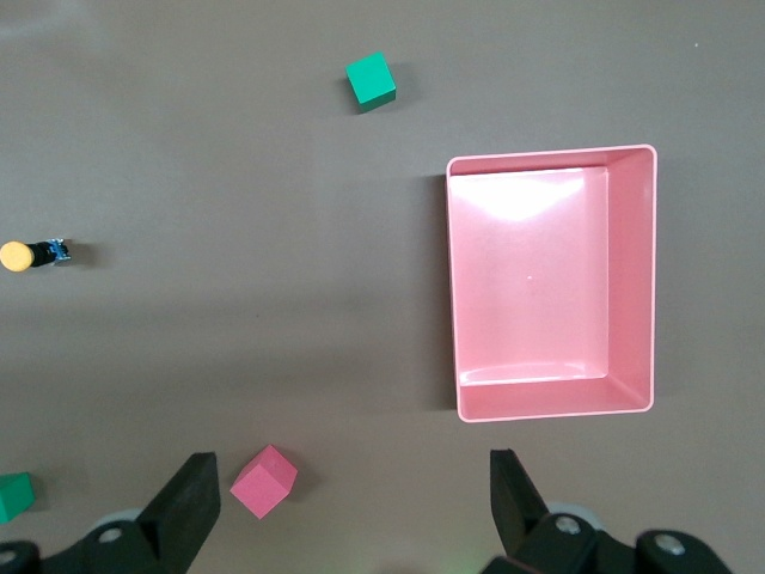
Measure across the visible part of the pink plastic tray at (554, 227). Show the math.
Physical span ≈ 25.0 cm
Opposite edges: (452, 288), (654, 279)
Span in the image = √((654 - 452)² + (288 - 279)²) = 202 px
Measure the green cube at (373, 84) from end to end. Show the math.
Physical span ≈ 5.7 cm
Opposite edges: (363, 59), (381, 104)
Span in the image = √((381 - 363)² + (104 - 59)²) = 48 px
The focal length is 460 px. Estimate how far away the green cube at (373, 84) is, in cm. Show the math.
Distance = focal length · physical span / span in the image = 460 · 5.7 / 48 = 54.6 cm
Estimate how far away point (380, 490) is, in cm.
69.8
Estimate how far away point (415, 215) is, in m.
0.638
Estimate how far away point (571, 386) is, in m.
0.646
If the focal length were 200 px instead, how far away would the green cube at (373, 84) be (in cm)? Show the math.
Distance = focal length · physical span / span in the image = 200 · 5.7 / 48 = 23.8 cm
